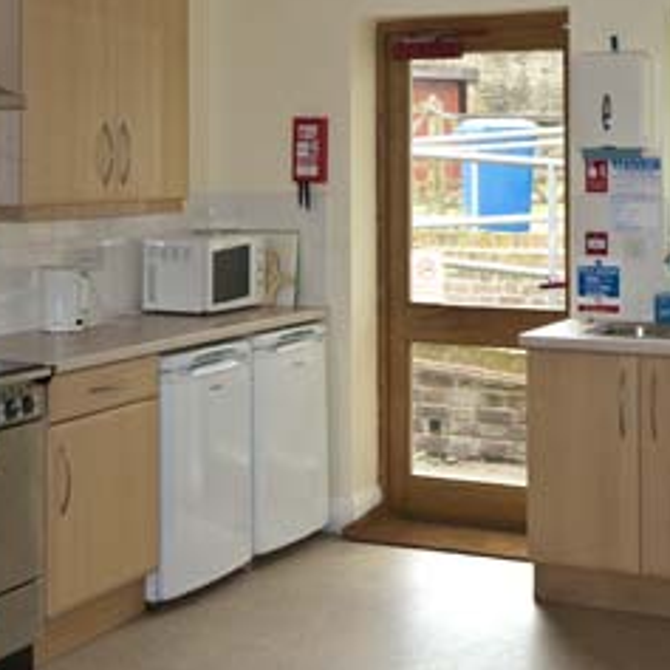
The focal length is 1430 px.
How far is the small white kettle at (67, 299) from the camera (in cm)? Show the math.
Edge pixels: (64, 267), (64, 332)
Physical size ≈ 23.3 cm
Apparent size = 332 − 267 = 65 px
Depth = focal length × physical size / apparent size = 1430 × 23.3 / 65 = 512.6 cm
